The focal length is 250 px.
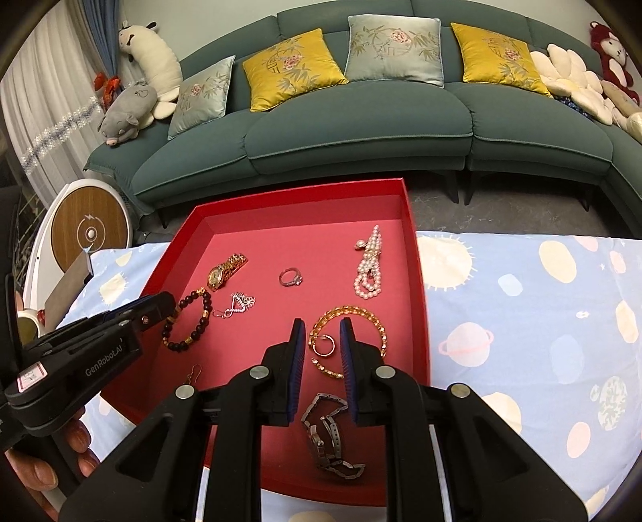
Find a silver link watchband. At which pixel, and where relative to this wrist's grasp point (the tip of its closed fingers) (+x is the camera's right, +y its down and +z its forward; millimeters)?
(327, 433), offset (3, 72, -1)

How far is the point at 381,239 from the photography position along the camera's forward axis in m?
0.231

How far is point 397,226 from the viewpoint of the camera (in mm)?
237

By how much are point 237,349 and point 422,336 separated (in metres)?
0.144

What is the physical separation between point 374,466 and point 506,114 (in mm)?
838

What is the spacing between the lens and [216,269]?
9.43 inches

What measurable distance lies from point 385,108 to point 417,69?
384 mm

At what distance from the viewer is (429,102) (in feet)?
1.844

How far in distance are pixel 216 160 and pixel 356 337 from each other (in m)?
0.803

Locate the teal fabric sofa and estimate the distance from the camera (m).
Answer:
[361, 120], 0.599 m

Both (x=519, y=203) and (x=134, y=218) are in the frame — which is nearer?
(x=519, y=203)

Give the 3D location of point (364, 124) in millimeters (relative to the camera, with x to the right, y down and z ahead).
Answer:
(117, -373, 598)

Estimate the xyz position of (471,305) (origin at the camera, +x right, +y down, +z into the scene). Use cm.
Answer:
(11.6, 3.5, 16.4)

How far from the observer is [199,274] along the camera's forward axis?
259 millimetres

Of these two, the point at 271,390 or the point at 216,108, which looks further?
the point at 216,108

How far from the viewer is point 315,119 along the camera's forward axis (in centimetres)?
64.2

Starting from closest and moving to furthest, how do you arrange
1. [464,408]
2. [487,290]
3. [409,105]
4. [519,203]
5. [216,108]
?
[464,408], [487,290], [409,105], [519,203], [216,108]

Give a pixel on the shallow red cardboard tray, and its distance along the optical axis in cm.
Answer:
(417, 281), 14.9 cm

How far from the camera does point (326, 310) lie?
195mm

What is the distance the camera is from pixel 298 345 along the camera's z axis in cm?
10.1
